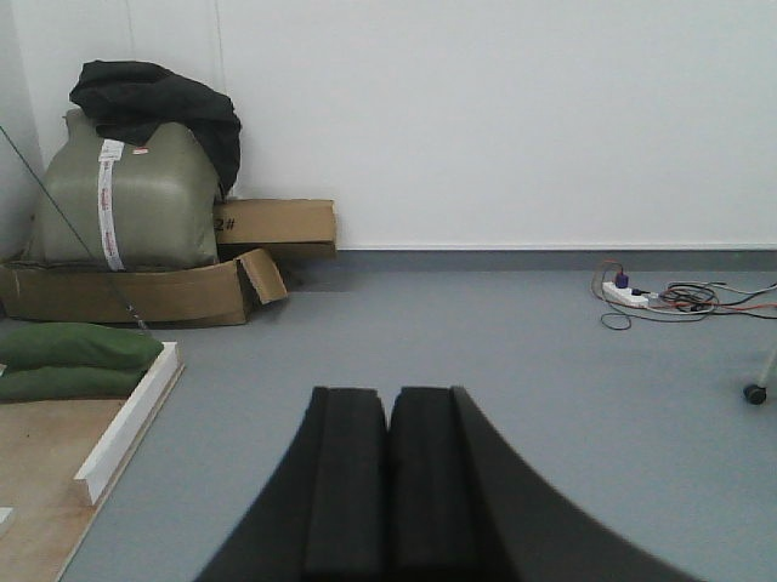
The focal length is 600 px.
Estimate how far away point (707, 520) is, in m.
1.331
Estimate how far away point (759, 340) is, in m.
2.130
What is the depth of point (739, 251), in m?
2.705
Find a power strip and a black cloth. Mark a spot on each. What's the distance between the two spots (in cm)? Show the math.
Power strip: pixel (619, 296), depth ≈ 242.8 cm
Black cloth: pixel (128, 96), depth ≈ 217.0 cm
Offset in the image plane ≈ 199.3 cm
Depth offset = 242.8 - 217.0 = 25.8 cm
Total distance = √(offset in the image plane² + depth offset²) = √(199.3² + 25.8²) = 201.0 cm
